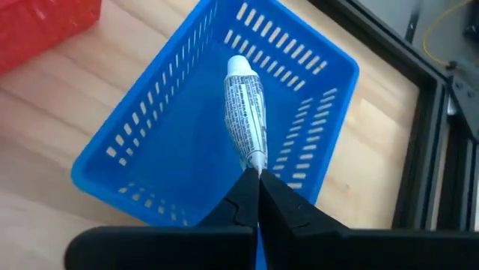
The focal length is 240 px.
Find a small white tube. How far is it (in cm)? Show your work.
Position in the image: (245, 109)
Endpoints: (225, 116), (264, 114)
Size in the image = √((264 - 225)² + (116 - 114)²) = 39 px
Physical size ≈ 2.1 cm
Distance from the camera = focal length × physical size / size in the image = 240 × 2.1 / 39 = 12.9 cm
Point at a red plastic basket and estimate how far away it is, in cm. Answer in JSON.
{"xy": [39, 22], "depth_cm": 13.0}
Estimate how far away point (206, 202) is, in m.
0.171
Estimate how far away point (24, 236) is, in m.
0.135
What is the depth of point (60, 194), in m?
0.145
